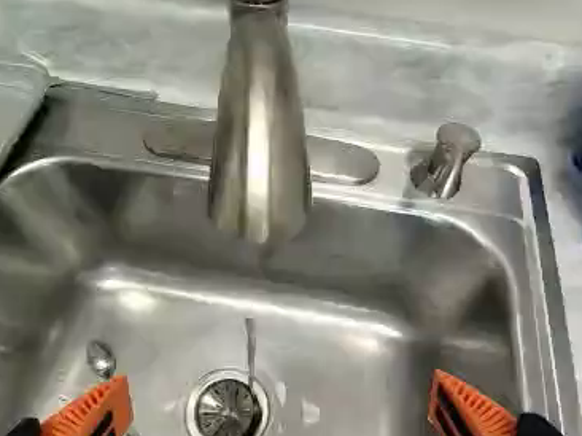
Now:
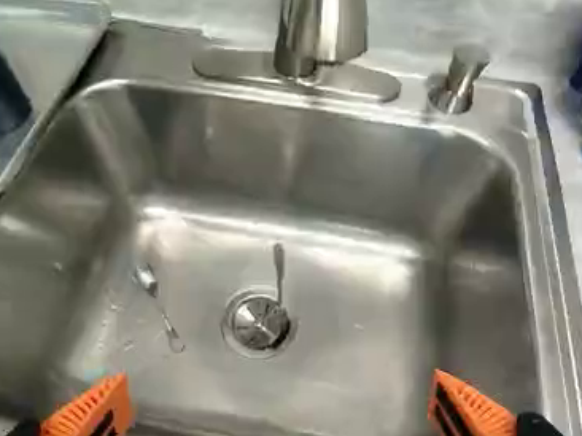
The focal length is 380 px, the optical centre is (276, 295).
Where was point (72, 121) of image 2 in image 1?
[0, 209]
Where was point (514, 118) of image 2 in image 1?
[507, 202]
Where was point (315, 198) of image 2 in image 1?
[289, 272]
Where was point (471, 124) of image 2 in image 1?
[458, 211]
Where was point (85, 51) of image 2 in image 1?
[17, 127]
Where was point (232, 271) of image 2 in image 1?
[197, 350]
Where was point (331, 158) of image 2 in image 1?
[303, 238]
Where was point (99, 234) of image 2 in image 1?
[46, 318]
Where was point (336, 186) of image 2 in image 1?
[311, 263]
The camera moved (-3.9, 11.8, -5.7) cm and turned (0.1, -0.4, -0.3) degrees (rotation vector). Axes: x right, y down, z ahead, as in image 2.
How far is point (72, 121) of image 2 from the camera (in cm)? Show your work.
Same point in image 1: (0, 209)
Lens distortion: small
Corrected for the turn = (0, 209) rotated by (-0.1, 0.4, 0.3) degrees = (5, 209)
Parallax in y = 209 - 121 = 88 px
Pixels from centre = 209 - 295 = -86 px
Depth = (focal length × move down - pixels from centre × move ahead) / parallax = (380 × 11.8 - (-86) × (-5.7)) / 88 = (4484 - 490.2) / 88 = 3993.8 / 88 = 45.4 cm
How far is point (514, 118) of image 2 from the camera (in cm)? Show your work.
Same point in image 1: (507, 202)
Lens distortion: small
Corrected for the turn = (507, 202) rotated by (-0.1, 0.4, 0.3) degrees = (511, 204)
Parallax in y = 204 - 118 = 86 px
Pixels from centre = 204 - 295 = -91 px
Depth = (focal length × move down - pixels from centre × move ahead) / parallax = (380 × 11.8 - (-91) × (-5.7)) / 86 = (4484 - 518.7) / 86 = 3965.3 / 86 = 46.1 cm
